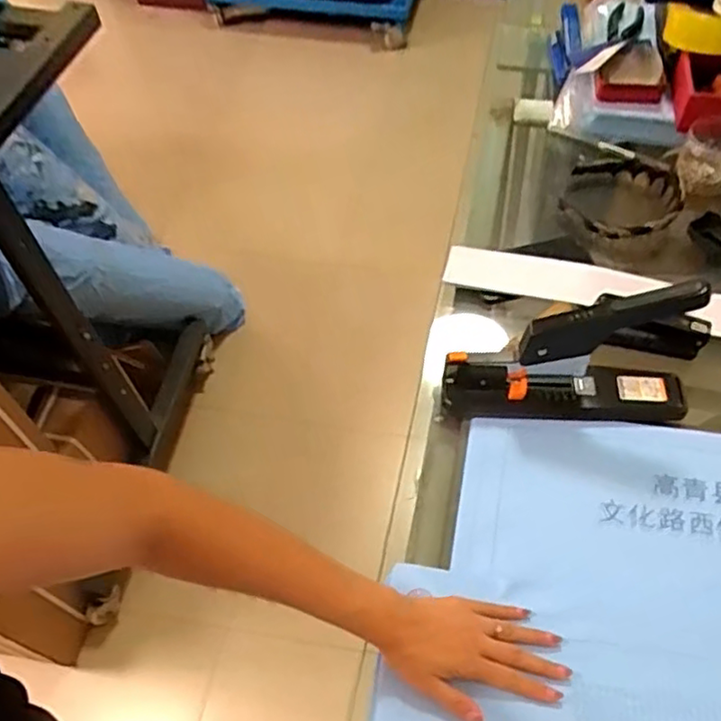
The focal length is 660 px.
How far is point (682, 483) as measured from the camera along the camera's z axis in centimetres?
68.9

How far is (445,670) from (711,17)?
1.023 metres

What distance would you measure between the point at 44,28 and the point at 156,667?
1296 mm

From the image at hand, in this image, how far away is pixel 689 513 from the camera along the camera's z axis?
2.196 ft

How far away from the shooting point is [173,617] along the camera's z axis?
5.193 feet

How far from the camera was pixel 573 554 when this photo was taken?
0.653 meters

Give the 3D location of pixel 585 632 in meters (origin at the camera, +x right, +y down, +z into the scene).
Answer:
(0.227, 0.273, 0.597)

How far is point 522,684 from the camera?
54.0 centimetres

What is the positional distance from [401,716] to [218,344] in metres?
1.672

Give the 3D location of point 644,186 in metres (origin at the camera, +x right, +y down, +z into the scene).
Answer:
(0.434, -0.245, 1.038)

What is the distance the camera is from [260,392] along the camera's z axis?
220.1cm

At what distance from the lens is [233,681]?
4.903ft

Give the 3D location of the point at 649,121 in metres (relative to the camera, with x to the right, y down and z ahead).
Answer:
(0.456, -0.351, 1.095)

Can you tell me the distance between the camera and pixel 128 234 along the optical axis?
216.1 centimetres

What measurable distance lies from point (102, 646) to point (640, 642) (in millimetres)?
1401

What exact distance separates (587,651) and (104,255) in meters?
1.564

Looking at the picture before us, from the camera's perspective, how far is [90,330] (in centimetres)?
147.6

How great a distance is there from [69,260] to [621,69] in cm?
123.6
